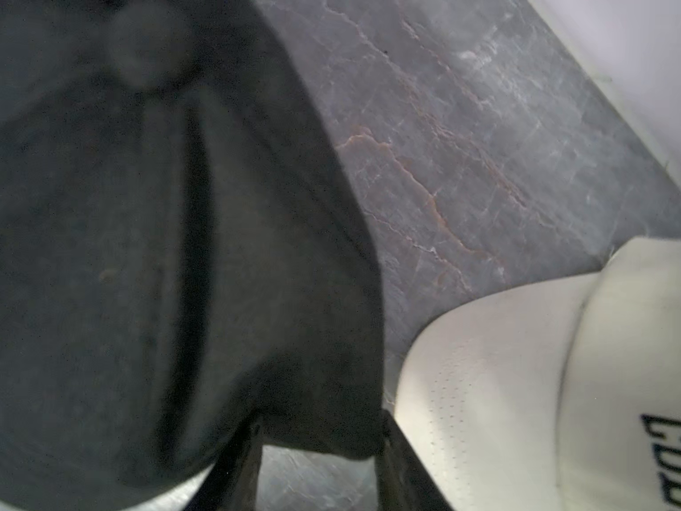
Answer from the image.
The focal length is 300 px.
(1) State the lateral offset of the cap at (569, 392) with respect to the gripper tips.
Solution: 5.0 in to the right
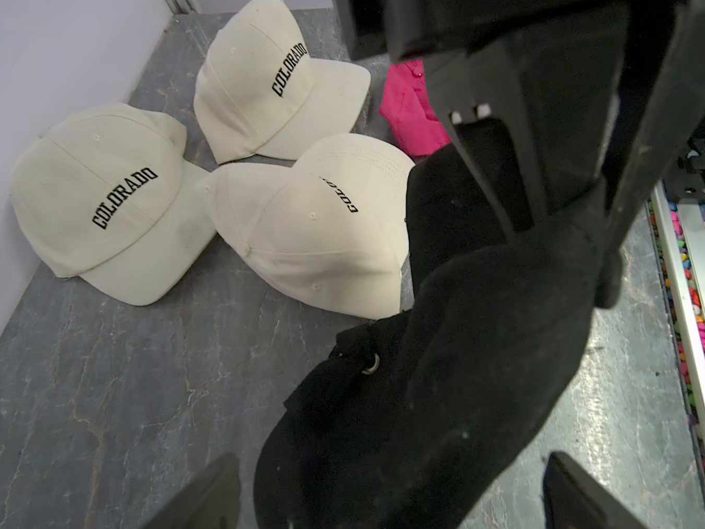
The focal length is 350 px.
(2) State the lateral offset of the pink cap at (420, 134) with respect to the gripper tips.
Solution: 1.7 in to the right
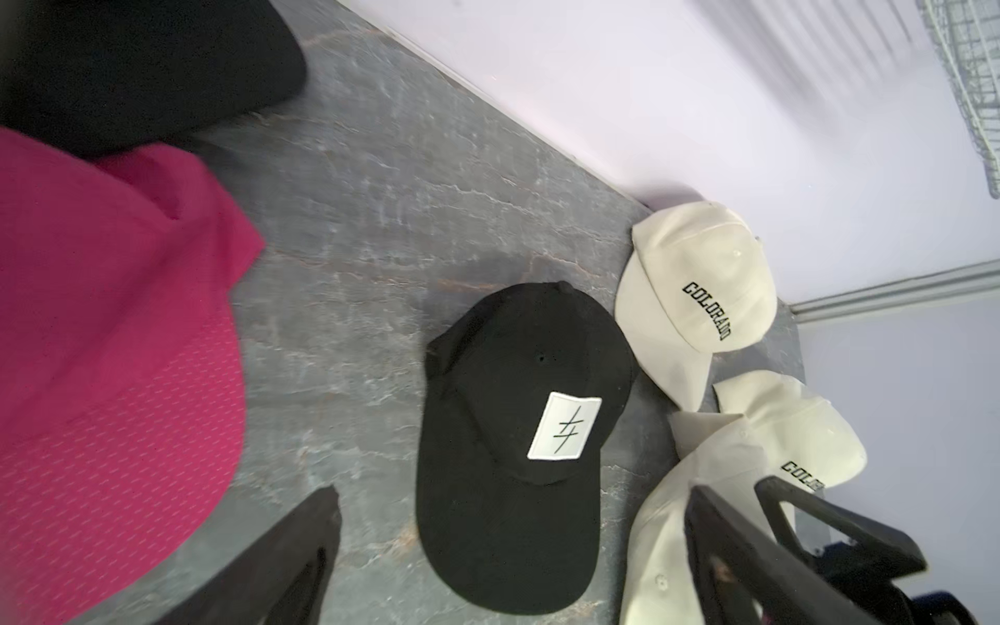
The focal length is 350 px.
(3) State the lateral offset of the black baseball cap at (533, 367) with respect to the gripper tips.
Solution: 0.8 in to the right
